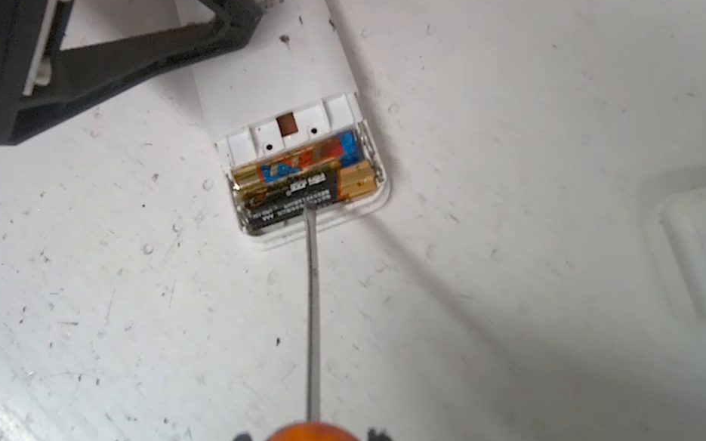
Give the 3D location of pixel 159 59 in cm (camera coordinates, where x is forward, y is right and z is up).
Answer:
(13.6, -5.5, 4.3)

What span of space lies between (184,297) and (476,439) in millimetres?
99

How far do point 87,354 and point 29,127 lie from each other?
8.0cm

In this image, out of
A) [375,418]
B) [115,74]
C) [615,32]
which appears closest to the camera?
[115,74]

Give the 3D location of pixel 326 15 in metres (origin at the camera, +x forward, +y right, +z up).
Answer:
(0.173, -0.010, 0.068)

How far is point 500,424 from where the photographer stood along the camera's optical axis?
0.16 metres

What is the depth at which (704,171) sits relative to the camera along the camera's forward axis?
0.17 m

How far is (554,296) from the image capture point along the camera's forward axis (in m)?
0.17

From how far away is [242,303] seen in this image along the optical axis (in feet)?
0.55

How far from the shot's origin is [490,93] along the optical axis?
18.1cm

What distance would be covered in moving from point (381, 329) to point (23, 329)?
120 mm

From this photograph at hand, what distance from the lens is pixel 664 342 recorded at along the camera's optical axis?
6.41 inches

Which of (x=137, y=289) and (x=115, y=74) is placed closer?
(x=115, y=74)

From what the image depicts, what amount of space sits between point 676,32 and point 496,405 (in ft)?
0.45

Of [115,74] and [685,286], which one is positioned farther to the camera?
[685,286]

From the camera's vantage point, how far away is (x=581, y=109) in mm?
179

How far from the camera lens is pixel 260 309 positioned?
0.17 m

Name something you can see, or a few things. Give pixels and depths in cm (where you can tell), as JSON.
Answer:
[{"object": "remote", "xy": [290, 60], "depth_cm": 16.7}, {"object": "batteries", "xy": [301, 186], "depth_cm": 16.2}, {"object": "screwdriver", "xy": [312, 321]}]
